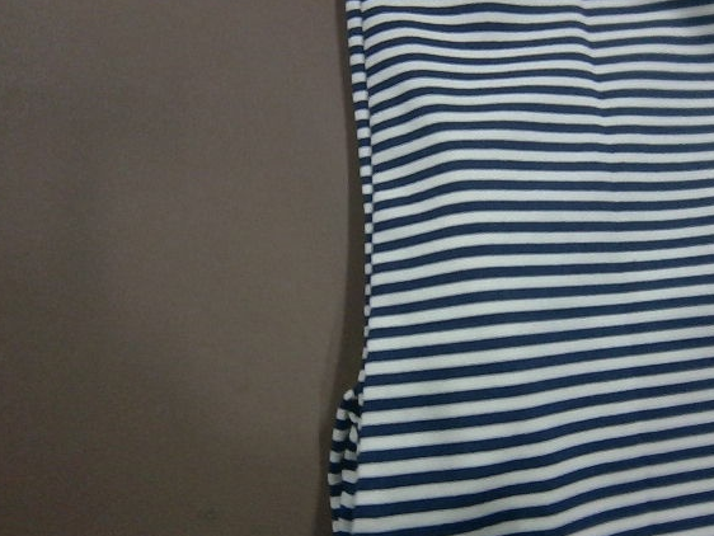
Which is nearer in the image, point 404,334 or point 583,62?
point 404,334

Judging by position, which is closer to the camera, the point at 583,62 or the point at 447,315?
the point at 447,315

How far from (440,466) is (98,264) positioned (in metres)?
0.114

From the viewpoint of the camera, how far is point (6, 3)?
19.1cm

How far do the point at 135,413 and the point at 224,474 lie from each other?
0.099 feet

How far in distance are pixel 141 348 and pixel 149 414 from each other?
0.019 m

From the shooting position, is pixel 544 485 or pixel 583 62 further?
pixel 583 62

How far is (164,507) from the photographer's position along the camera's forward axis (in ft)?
0.532

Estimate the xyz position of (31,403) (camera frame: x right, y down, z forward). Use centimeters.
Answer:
(-9.0, 3.8, 16.6)

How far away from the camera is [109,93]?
187 millimetres

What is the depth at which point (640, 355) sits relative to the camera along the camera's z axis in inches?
6.91

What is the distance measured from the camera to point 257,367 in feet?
0.563

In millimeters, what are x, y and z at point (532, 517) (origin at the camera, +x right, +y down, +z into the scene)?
(48, 68, 158)

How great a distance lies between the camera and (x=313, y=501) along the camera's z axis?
16.4 centimetres

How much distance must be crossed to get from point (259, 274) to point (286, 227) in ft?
0.054

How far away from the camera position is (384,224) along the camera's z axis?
0.595 feet

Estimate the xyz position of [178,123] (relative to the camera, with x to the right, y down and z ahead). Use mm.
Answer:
(-56, -45, 186)

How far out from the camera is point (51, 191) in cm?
17.9

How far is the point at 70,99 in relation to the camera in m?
0.186

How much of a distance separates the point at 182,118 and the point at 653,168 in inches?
5.98

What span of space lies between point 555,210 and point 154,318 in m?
0.125
